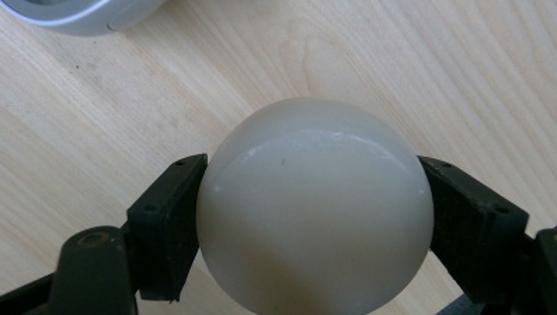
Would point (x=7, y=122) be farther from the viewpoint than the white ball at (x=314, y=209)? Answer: yes
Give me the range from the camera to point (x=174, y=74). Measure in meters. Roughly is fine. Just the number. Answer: 0.17
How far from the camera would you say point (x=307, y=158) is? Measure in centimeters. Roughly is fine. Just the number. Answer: 7
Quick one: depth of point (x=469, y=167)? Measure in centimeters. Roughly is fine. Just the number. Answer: 20
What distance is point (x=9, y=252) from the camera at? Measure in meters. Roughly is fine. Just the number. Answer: 0.19
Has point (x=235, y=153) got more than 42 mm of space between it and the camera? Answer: yes
